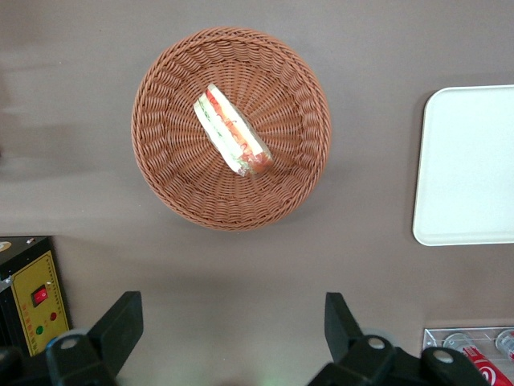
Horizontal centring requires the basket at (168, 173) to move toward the right.
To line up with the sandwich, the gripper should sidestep left.
